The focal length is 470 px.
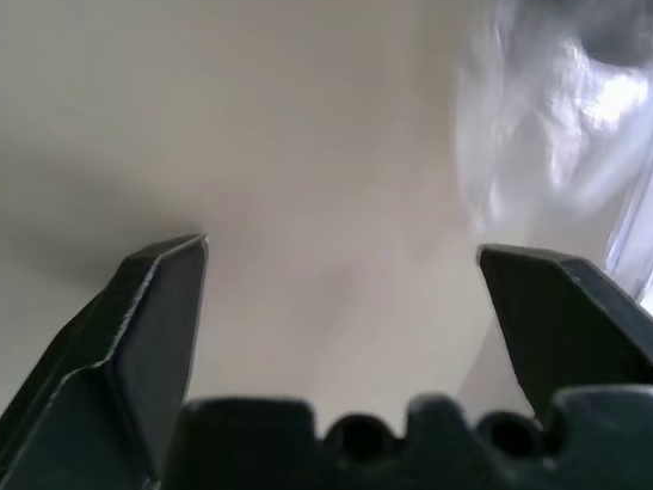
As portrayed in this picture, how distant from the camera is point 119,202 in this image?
88 mm

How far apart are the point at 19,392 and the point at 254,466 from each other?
32mm

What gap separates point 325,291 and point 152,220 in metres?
0.053

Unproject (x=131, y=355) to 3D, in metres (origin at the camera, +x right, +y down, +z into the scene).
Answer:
(-0.026, 0.015, 0.061)

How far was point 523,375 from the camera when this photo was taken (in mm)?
89

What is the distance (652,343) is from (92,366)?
0.070 meters

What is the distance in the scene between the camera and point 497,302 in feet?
0.326

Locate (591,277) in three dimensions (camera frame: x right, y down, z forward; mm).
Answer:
(40, 5, 72)

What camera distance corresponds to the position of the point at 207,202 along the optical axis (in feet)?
0.319

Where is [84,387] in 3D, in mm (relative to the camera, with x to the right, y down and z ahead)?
(-30, 18, 57)

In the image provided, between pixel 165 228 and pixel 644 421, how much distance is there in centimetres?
8.2

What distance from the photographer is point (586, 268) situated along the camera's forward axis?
0.246 feet

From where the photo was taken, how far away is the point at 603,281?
0.236ft

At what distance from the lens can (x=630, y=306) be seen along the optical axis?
0.219ft

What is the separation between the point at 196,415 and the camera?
51 millimetres

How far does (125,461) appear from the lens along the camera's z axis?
0.212ft
